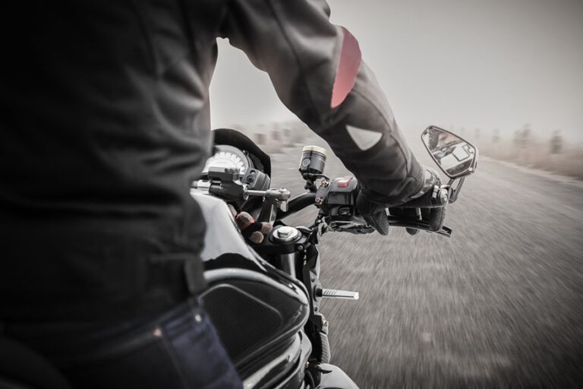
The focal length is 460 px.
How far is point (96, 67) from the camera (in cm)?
38.7
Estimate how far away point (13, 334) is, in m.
0.40
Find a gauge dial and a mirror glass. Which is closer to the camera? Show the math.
Gauge dial: at (227, 159), depth ≈ 90.9 cm
Mirror glass: at (449, 151), depth ≈ 78.2 cm
Depths: 78.2 < 90.9
Answer: mirror glass
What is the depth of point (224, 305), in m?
0.61
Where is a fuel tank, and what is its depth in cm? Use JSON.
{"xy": [249, 298], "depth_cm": 62.3}
